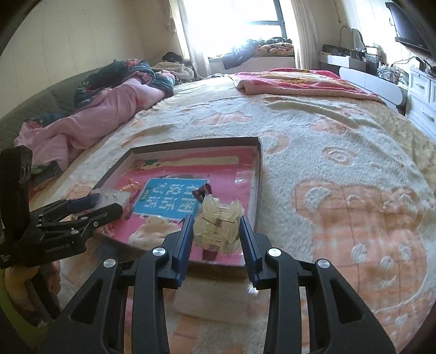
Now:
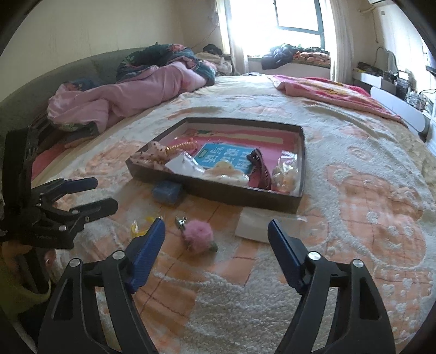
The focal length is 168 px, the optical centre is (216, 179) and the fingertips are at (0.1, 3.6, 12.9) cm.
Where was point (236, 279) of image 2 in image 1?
out of view
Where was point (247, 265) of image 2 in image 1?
[188, 343]
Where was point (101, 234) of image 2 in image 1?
[66, 298]
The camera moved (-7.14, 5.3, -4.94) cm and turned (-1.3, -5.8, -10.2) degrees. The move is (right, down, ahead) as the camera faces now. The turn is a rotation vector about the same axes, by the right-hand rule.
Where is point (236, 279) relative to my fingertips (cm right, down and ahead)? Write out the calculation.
In image 1: out of view, so can't triangulate
Depth by eye: about 13.8 cm
Right of the camera: about 1.9 cm
Down from the camera: about 9.5 cm
Offset = (right, down, depth) - fingertips = (1.9, 9.5, 13.8) - (0.1, 3.6, 12.9) = (1.8, 5.9, 0.9) cm
Would the fingertips close on that exact spot? no
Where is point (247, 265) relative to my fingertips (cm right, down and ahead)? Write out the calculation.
In image 1: (188, 343)
Lens distortion: too large to triangulate
Depth by eye: about 14.9 cm
Right of the camera: about 3.1 cm
Down from the camera: about 8.6 cm
Offset = (right, down, depth) - fingertips = (3.1, 8.6, 14.9) - (0.1, 3.6, 12.9) = (3.0, 5.0, 2.0) cm
Would the fingertips close on that exact spot? no
